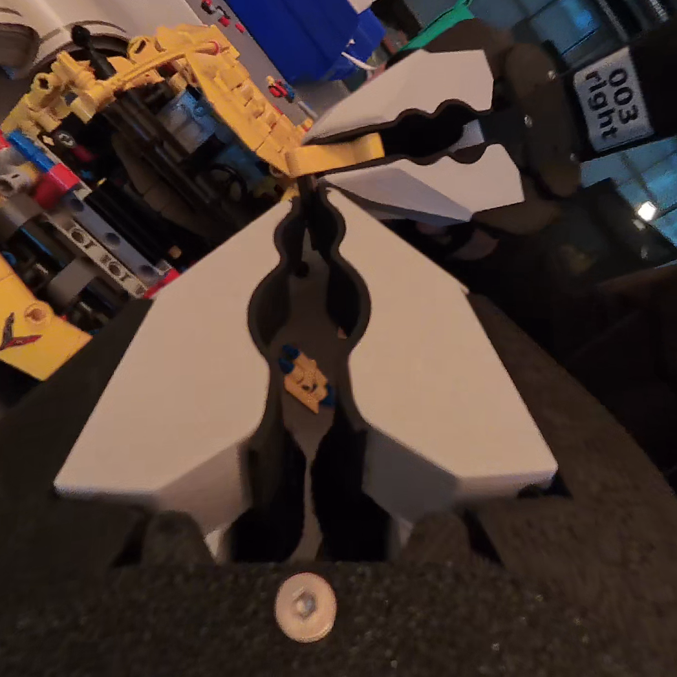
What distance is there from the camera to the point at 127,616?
54mm

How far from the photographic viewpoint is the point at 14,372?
5.94 inches

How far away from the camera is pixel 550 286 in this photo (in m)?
0.387

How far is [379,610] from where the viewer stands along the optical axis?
0.055 metres

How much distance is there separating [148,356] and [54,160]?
117 mm

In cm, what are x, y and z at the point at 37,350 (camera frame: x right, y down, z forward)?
(-7.5, 0.2, 12.9)

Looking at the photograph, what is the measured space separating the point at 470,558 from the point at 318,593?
18 millimetres

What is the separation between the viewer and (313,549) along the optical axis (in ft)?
0.733

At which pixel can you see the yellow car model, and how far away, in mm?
(99, 161), 179 mm

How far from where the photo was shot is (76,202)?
0.167 m

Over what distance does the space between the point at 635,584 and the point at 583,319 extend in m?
0.361

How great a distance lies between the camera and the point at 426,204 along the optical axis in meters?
0.173

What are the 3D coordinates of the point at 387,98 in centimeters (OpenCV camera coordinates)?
(1.6, -7.8, 15.7)

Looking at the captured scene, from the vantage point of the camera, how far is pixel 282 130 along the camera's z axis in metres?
0.229
